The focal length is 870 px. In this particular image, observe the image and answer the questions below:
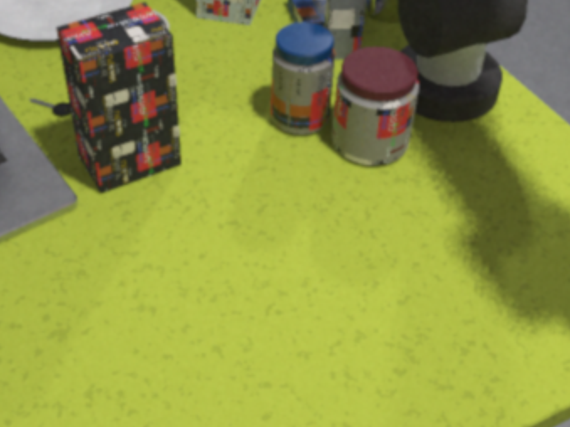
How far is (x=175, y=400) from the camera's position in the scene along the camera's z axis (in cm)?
73.2

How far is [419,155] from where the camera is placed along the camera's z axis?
0.952m

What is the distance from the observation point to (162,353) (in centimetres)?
76.3

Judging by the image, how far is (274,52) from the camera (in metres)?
0.916

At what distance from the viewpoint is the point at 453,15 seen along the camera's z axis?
0.893 meters

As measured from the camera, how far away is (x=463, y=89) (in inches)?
38.49

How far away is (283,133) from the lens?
3.181 ft

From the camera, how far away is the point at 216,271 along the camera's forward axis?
0.829 metres
